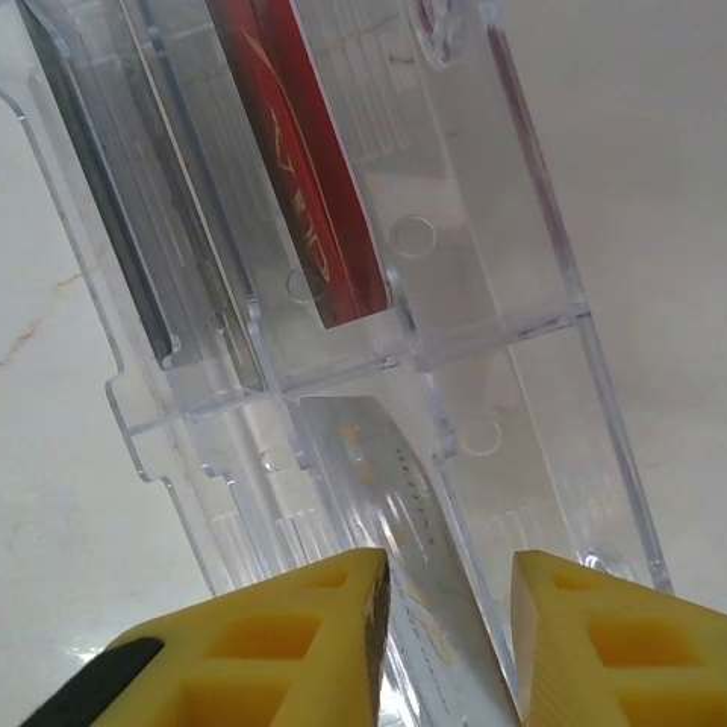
Prompt: In this image, is the red card at (300, 167) less than 30 mm from the tips of the fingers? Write 1 for yes and 0 for no.
Response: 0

